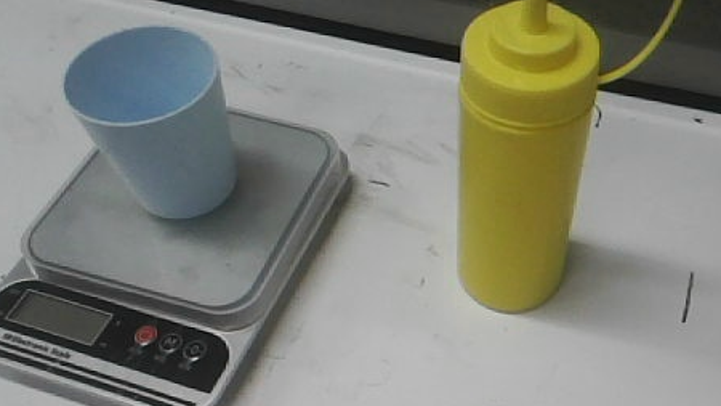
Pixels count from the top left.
Q1. Drawing a vertical line through the cup, how many of the bottle at (527, 82) and the cup lie strictly to its left in the picture: none or one?
[A] none
[B] one
A1. A

Q2. Which is horizontally closer to the image's right edge, the bottle at (527, 82) or the cup?
[A] the cup
[B] the bottle
A2. B

